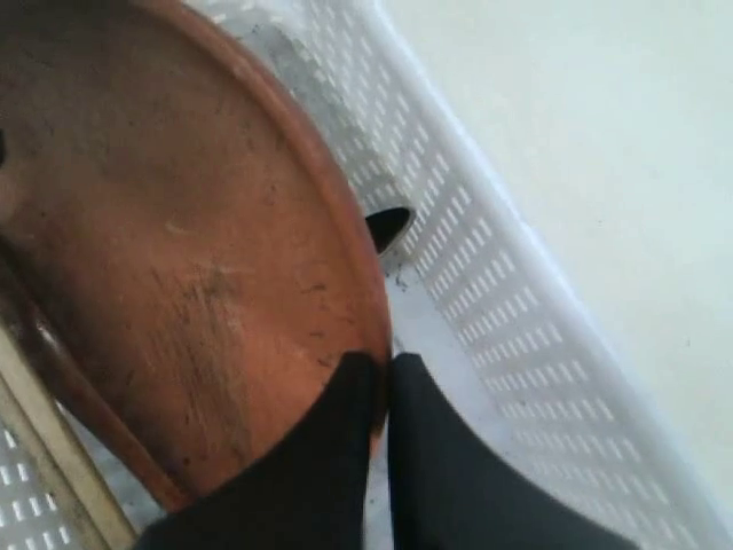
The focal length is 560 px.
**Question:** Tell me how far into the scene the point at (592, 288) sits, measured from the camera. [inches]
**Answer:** 8.9 in.

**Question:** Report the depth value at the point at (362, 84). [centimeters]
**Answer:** 24.3 cm.

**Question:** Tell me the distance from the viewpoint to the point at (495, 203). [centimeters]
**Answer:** 23.3 cm.

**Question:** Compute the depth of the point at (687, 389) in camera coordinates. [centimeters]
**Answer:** 21.5 cm.

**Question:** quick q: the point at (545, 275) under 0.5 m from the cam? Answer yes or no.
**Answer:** Yes.

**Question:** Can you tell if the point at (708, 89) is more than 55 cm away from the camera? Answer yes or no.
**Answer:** No.

